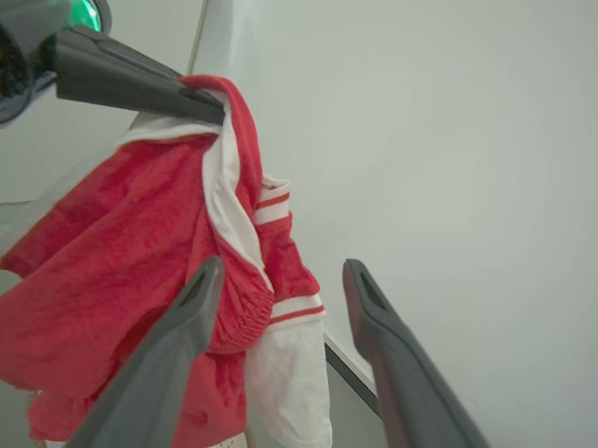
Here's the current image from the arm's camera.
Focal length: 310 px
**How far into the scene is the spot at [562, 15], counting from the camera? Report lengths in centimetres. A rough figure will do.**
Roughly 40 centimetres

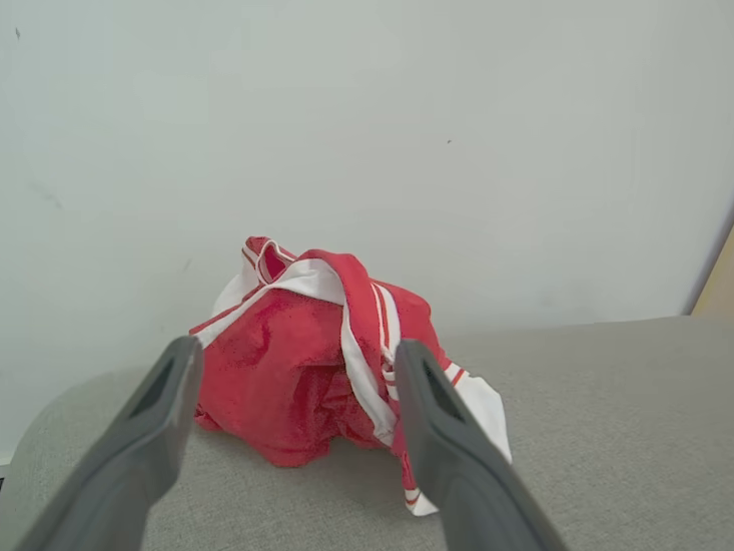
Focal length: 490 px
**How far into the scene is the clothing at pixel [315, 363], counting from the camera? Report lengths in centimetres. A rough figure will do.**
Roughly 26 centimetres

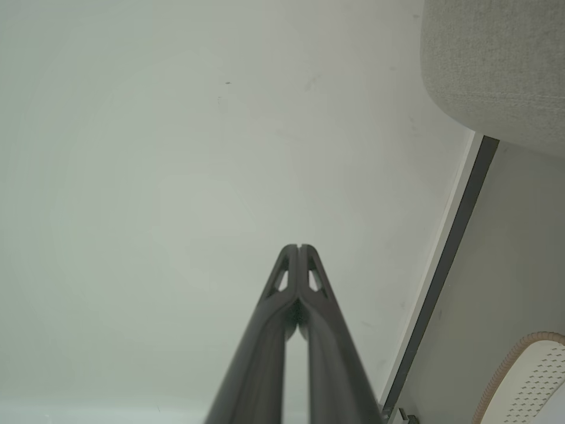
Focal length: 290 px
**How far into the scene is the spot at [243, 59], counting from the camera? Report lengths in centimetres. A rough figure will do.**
Roughly 56 centimetres

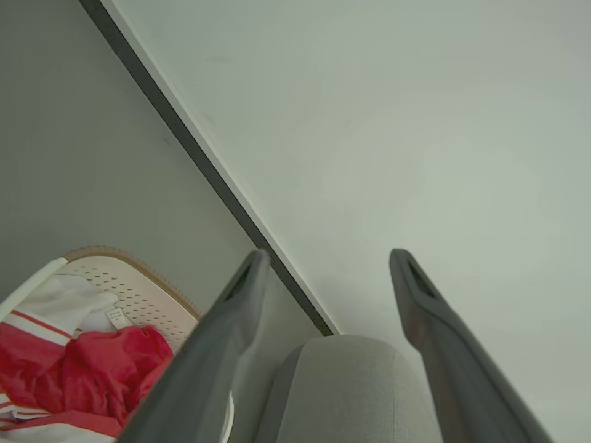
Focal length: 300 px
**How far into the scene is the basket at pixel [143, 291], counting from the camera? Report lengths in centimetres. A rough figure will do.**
Roughly 42 centimetres

